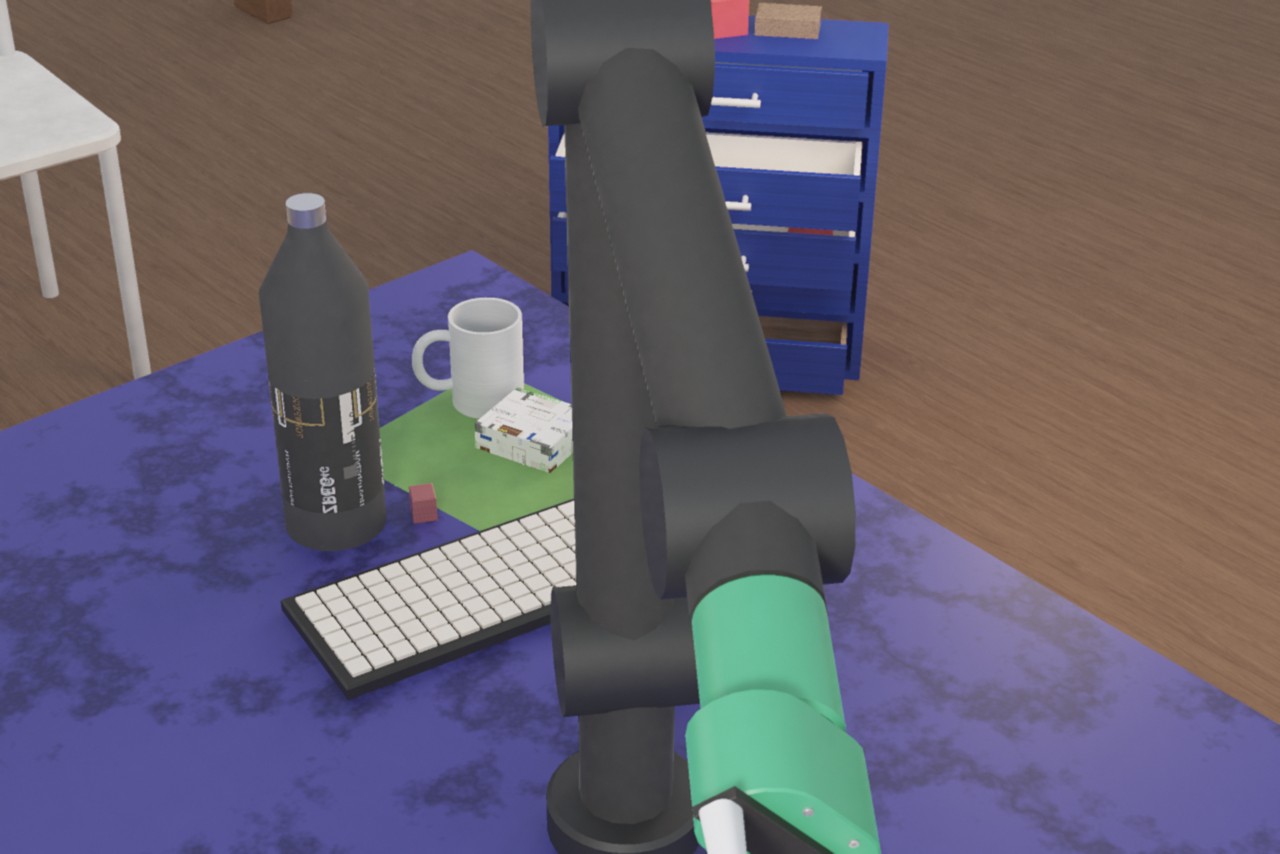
the spot at (804,416) depth value: 3.2 feet
the bottle located at (322,385) depth value: 5.1 feet
measured depth of the block located at (423,503): 5.4 feet
distance between the spot at (726,170) and the mug located at (478,354): 3.9 feet
farther one between the spot at (726,170) and the box located at (527,430): The spot at (726,170)
the bottle located at (322,385) / the box located at (527,430) distance: 0.8 feet
distance between the block located at (423,503) and the spot at (494,18): 10.2 feet
distance the spot at (666,206) to the spot at (726,410): 0.4 feet
